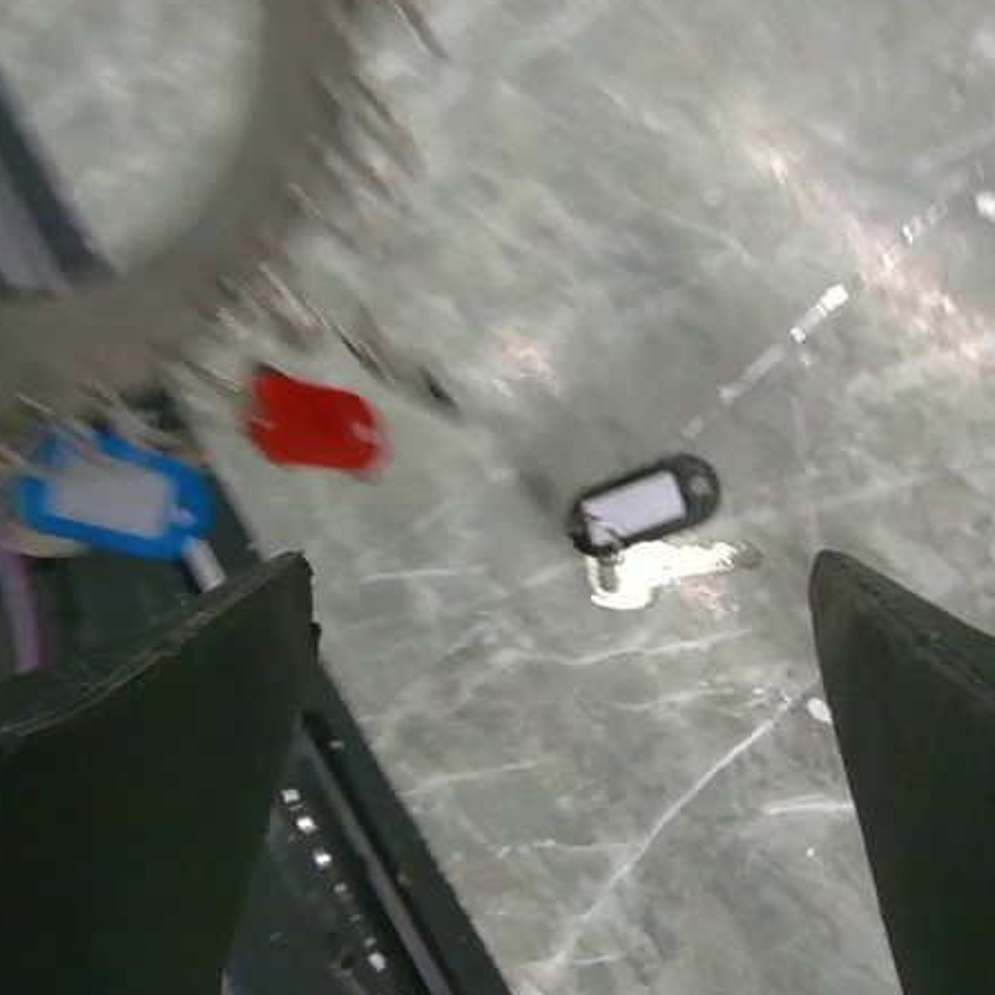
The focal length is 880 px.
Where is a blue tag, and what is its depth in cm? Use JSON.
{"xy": [139, 503], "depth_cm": 35.3}
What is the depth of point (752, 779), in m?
0.245
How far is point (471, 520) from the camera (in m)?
0.291
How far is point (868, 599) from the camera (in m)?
0.119
